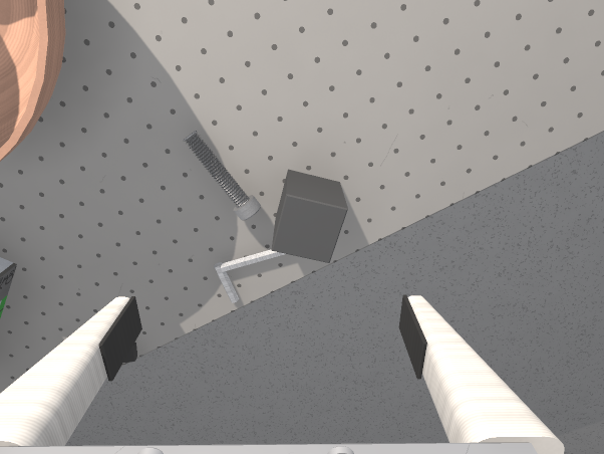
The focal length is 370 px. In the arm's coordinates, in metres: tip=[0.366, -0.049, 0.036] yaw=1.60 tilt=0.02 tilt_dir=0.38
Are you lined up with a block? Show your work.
Block: at (309, 217)
Going straight down, the gripper lands at: (283, 180)
Error right in the image ≈ 0.015 m
Error up in the image ≈ -0.005 m
Image right, in the arm's axes = (cos(yaw), sin(yaw)) = (cos(1.60), sin(1.60)) = (-0.029, 1.000)
Image up, in the arm's axes = (-sin(yaw), cos(yaw)) = (-1.000, -0.029)
Move = error right × image right + error up × image up = 0.015 × (-0.029, 1.000) + (-0.005) × (-1.000, -0.029) = (0.005, 0.015) m
Goal = tip + move = (0.366, -0.049) + (0.005, 0.015) = (0.371, -0.034) m
Distance to move = √(0.005² + 0.015²) = 0.016 m
Lined up (within 0.02 m)? 0.016 < 0.02, so yes
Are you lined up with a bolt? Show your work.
Bolt: at (224, 178)
Going straight down, the gripper lands at: (283, 180)
Error right in the image ≈ -0.035 m
Error up in the image ≈ 0.006 m
Image right, in the arm's axes = (cos(yaw), sin(yaw)) = (cos(1.60), sin(1.60)) = (-0.029, 1.000)
Image up, in the arm's axes = (-sin(yaw), cos(yaw)) = (-1.000, -0.029)
Move = error right × image right + error up × image up = -0.035 × (-0.029, 1.000) + 0.006 × (-1.000, -0.029) = (-0.005, -0.035) m
Goal = tip + move = (0.366, -0.049) + (-0.005, -0.035) = (0.361, -0.084) m
Distance to move = √((-0.005)² + (-0.035)²) = 0.035 m
Lined up (within 0.02 m)? 0.035 ≥ 0.02, so no
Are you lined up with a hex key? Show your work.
Hex key: at (237, 264)
Going straight down, the gripper lands at: (283, 180)
Error right in the image ≈ -0.033 m
Error up in the image ≈ -0.058 m
Image right, in the arm's axes = (cos(yaw), sin(yaw)) = (cos(1.60), sin(1.60)) = (-0.029, 1.000)
Image up, in the arm's axes = (-sin(yaw), cos(yaw)) = (-1.000, -0.029)
Move = error right × image right + error up × image up = -0.033 × (-0.029, 1.000) + (-0.058) × (-1.000, -0.029) = (0.059, -0.031) m
Goal = tip + move = (0.366, -0.049) + (0.059, -0.031) = (0.425, -0.080) m
Distance to move = √(0.059² + (-0.031)²) = 0.067 m
Lined up (within 0.02 m)? 0.067 ≥ 0.02, so no
